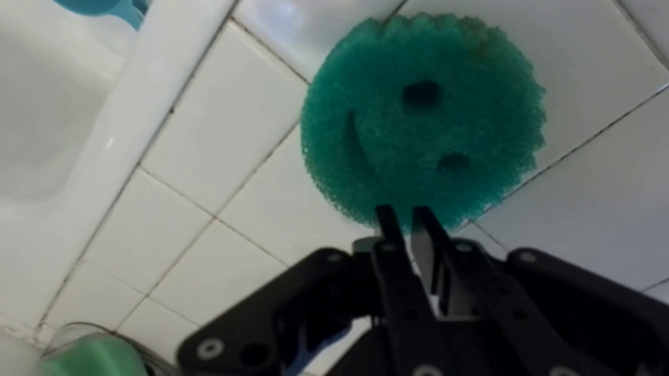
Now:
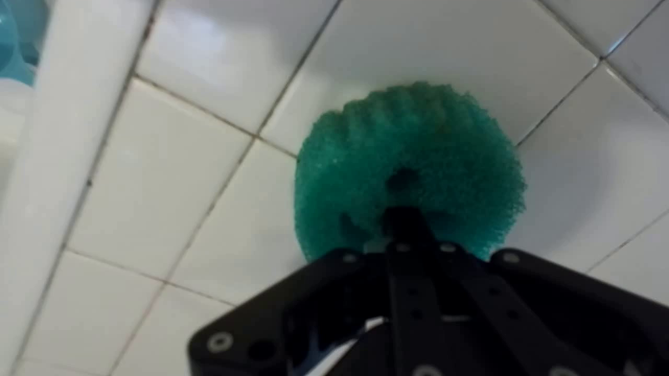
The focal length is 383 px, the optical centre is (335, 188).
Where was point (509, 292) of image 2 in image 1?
on the gripper
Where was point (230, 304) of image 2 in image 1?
[266, 251]
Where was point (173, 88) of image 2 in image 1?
[260, 36]
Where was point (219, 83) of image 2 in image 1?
[301, 38]
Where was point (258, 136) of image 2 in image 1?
hidden
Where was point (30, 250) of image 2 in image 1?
[110, 162]
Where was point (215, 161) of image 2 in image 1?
[282, 111]
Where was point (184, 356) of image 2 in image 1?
on the gripper
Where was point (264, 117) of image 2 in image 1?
hidden
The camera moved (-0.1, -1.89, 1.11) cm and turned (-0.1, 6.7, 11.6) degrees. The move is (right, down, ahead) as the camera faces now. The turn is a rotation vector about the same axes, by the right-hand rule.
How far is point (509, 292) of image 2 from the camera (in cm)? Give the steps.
In image 1: it moves with the camera, so can't triangulate
Depth ≈ 9.7 cm
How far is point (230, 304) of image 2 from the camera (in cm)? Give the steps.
In image 1: (266, 251)
Lens distortion: small
With the camera's turn undone = (266, 251) rotated by (0.1, -6.7, -11.6) degrees = (233, 269)
Shift in y = 269 − 304 = -35 px
Pixels from centre = 269 − 188 = 81 px
Depth = (focal length × move down − pixels from centre × move ahead) / shift = (383 × (-1.89) − 81 × 1.11) / (-35) = (-723.87 − 89.91) / (-35) = -813.78 / (-35) = 23.3 cm
